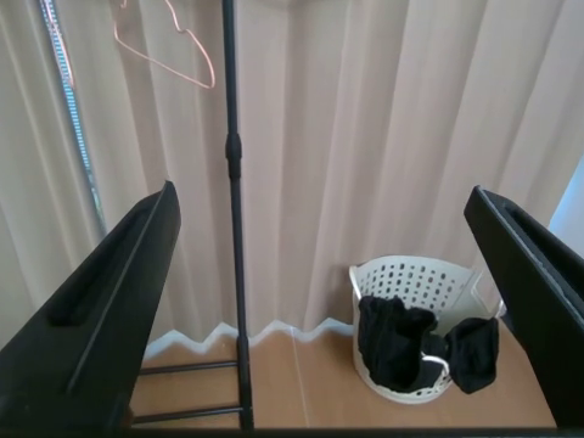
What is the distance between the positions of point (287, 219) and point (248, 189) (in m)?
0.197

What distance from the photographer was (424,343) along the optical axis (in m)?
0.993

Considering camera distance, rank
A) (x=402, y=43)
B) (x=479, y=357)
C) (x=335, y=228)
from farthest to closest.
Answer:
(x=335, y=228)
(x=479, y=357)
(x=402, y=43)

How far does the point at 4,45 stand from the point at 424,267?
1.312 m

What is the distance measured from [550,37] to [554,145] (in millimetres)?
329

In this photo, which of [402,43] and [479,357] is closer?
[402,43]

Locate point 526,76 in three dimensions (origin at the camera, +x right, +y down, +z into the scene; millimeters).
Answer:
(610, -372, 1011)

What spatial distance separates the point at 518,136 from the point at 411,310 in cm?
58.2

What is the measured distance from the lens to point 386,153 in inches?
42.66

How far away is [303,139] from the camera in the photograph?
3.477 ft

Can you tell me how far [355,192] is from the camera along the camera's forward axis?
46.31 inches

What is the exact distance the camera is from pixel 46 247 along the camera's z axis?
1.114m

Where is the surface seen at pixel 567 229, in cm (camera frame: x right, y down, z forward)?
(88.0, 3.3, 123.9)

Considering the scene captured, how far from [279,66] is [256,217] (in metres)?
0.419

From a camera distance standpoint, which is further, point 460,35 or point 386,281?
point 386,281

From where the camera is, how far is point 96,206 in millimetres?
1019

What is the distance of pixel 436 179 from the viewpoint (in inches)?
45.98

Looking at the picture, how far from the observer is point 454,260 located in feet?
4.481

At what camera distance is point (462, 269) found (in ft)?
4.230

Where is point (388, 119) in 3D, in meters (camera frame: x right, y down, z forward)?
(0.254, -0.260, 1.028)

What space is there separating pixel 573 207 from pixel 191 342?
1.338 metres

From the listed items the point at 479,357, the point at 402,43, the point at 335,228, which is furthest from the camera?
the point at 335,228
